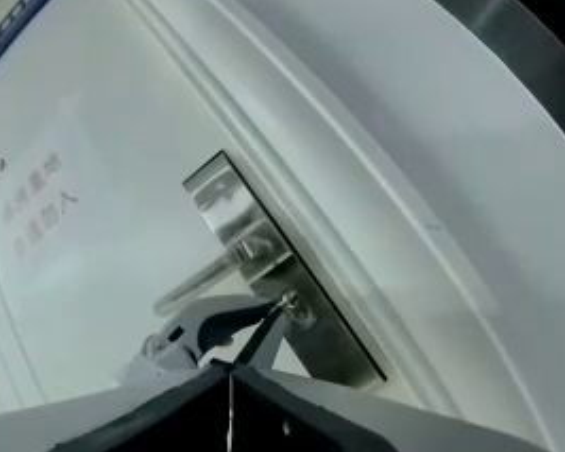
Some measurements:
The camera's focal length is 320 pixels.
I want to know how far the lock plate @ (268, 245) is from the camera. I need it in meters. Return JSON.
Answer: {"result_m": 0.357}
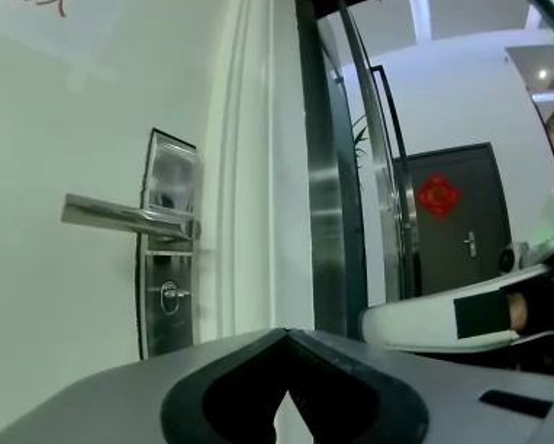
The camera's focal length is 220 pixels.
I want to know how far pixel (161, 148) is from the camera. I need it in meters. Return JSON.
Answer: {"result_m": 0.252}
